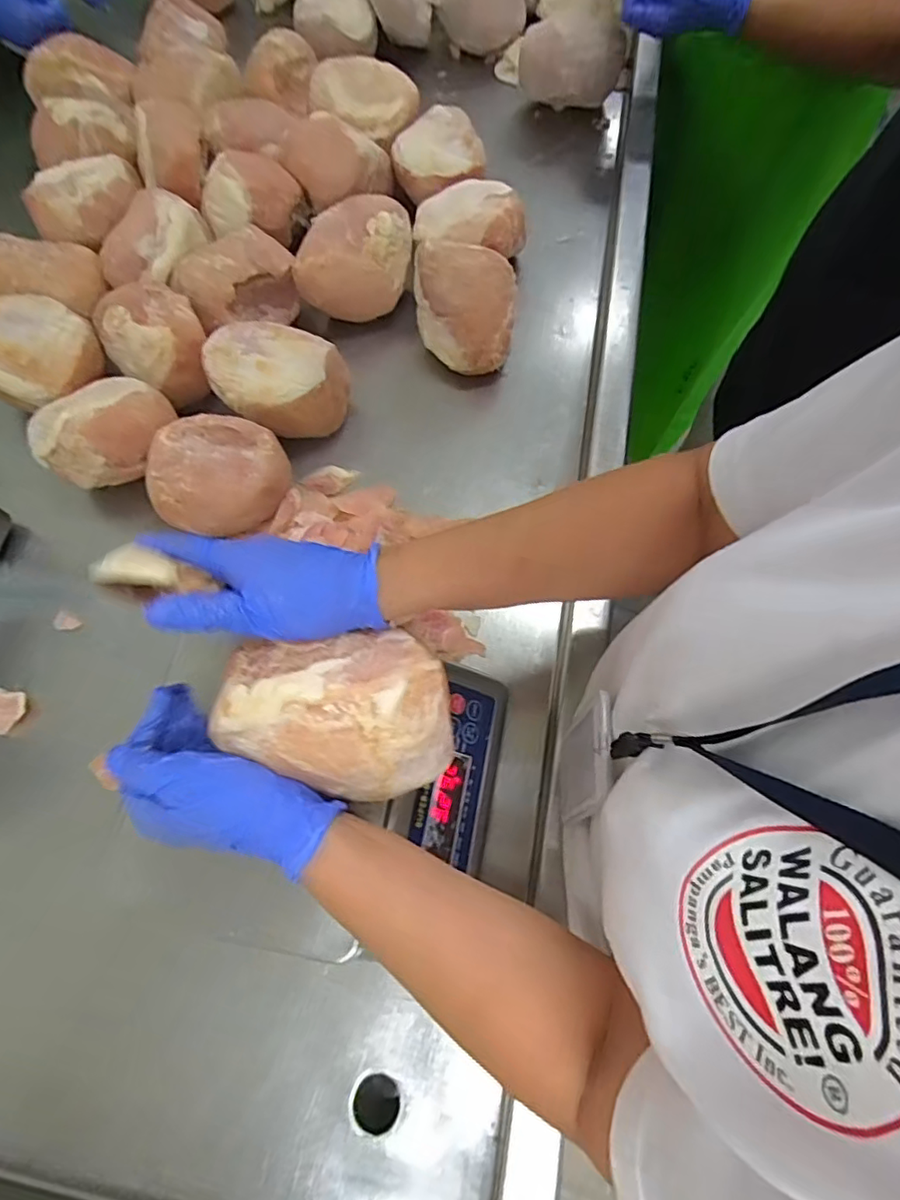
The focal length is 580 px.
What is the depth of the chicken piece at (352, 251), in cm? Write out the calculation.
Endpoints: (352, 196), (352, 323)
Actual span ≈ 15.1 cm
Apparent span = 323 - 196 = 127 px
Depth = focal length × actual span / apparent span = 580 × 15.1 / 127 = 69.0 cm
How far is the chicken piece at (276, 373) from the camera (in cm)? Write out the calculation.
Endpoints: (205, 374), (350, 374)
Actual span ≈ 15.7 cm
Apparent span = 350 - 205 = 145 px
Depth = focal length × actual span / apparent span = 580 × 15.7 / 145 = 62.8 cm
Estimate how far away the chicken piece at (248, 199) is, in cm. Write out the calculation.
Endpoints: (201, 191), (309, 210)
Actual span ≈ 13.4 cm
Apparent span = √((309 - 201)² + (210 - 191)²) = 110 px
Depth = focal length × actual span / apparent span = 580 × 13.4 / 110 = 70.7 cm
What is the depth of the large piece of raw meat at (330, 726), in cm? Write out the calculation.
Endpoints: (208, 717), (451, 715)
Actual span ≈ 15.1 cm
Apparent span = √((451 - 208)² + (717 - 715)²) = 243 px
Depth = focal length × actual span / apparent span = 580 × 15.1 / 243 = 36.0 cm
